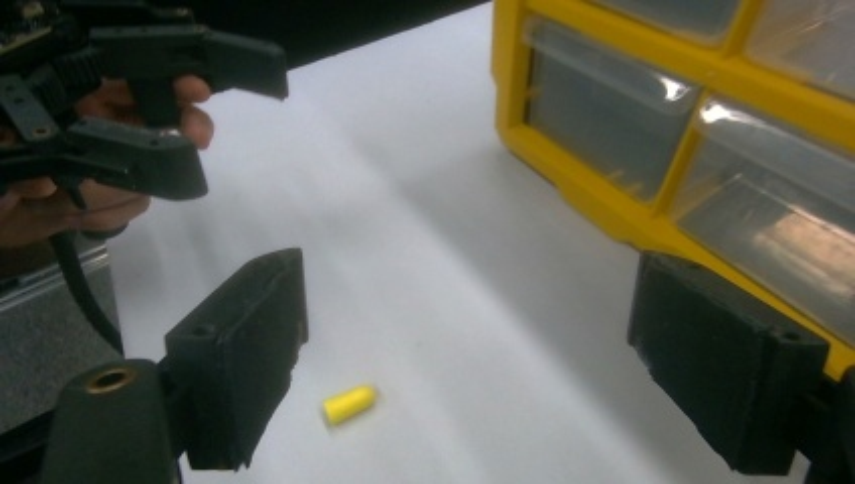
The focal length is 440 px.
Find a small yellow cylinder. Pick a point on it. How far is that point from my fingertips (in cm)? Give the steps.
Where the fingertips would meet: at (461, 267), depth ≈ 11.2 cm
Small yellow cylinder: at (349, 404), depth ≈ 20.8 cm
Ahead = object depth - fingertip depth = 20.8 - 11.2 = 9.6 cm
Right of the fingertips ≈ -4.5 cm
Down from the fingertips ≈ 7.1 cm
Total distance = √(ahead² + right² + down²) = √(9.6² + (-4.5)² + 7.1²) = 12.8 cm
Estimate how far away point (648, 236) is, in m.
0.25
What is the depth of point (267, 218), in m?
0.31
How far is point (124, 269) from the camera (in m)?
0.29
